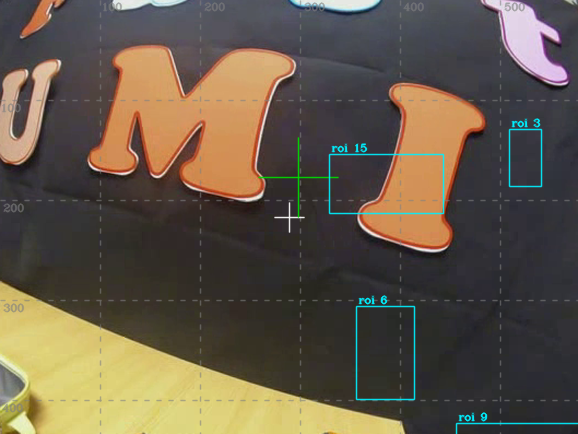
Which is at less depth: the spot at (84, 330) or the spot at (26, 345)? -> the spot at (26, 345)
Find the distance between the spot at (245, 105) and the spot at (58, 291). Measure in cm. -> 60 centimetres
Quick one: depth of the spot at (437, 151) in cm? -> 53 centimetres
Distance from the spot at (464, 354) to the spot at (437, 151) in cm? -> 39 centimetres
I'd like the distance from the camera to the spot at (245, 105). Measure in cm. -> 56 centimetres
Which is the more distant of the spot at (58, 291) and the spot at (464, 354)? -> the spot at (58, 291)
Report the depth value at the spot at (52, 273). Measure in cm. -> 65 centimetres
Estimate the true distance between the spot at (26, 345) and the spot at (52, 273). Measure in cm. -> 23 centimetres
